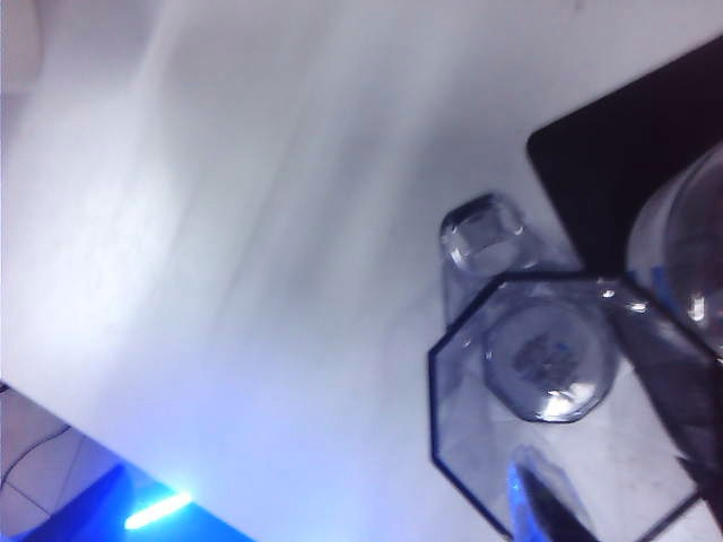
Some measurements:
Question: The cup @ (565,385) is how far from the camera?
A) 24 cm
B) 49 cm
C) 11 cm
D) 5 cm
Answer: A

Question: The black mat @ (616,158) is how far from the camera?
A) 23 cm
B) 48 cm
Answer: A

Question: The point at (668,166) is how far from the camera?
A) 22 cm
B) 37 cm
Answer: A

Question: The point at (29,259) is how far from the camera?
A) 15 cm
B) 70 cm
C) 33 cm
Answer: C

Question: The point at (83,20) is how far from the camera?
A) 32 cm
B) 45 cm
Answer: A

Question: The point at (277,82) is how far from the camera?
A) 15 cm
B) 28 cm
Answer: B

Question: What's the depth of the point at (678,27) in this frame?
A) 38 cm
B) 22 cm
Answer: B

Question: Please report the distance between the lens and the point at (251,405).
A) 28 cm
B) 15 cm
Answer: A

